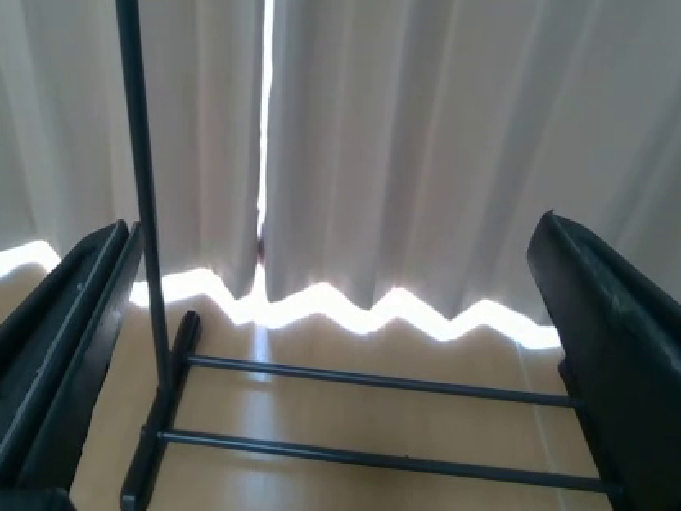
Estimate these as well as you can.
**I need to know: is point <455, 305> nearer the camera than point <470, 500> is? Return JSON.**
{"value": false}

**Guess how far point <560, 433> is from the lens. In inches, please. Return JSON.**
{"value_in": 36.4}

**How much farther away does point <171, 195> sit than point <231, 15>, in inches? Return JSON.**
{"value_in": 8.0}

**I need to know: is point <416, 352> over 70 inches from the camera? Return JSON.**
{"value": false}

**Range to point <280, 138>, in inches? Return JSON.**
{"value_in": 34.9}

